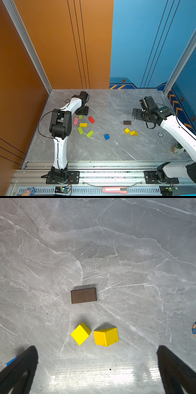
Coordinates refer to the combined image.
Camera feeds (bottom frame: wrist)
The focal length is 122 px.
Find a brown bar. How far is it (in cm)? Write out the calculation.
Pixel: (83, 295)
Opposite edges: (70, 296), (96, 293)
Span in pixels = √((96 - 70)² + (296 - 293)²) = 26 px
Real span ≈ 6.2 cm
Depth = focal length × real span / span in pixels = 122 × 6.2 / 26 = 29.1 cm
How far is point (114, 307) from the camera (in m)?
0.289
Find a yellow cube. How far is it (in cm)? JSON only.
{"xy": [80, 333], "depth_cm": 26.2}
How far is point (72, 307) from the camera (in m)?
0.302
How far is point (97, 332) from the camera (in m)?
0.275
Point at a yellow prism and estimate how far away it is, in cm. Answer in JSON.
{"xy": [105, 336], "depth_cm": 25.7}
